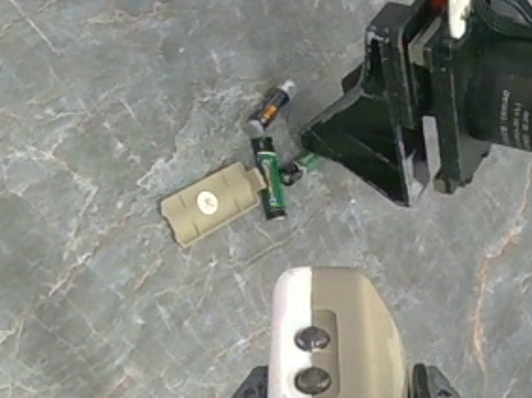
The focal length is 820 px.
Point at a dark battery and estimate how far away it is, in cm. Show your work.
Location: (271, 198)
Endpoints: (263, 136), (275, 217)
Span in pixels = sqrt((275 - 263)**2 + (217 - 136)**2) = 82 px
True span ~ 4.3 cm
Depth = focal length * true span / span in pixels = 820 * 4.3 / 82 = 43.0 cm
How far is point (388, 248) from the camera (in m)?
0.49
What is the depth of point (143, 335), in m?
0.36
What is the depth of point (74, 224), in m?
0.34
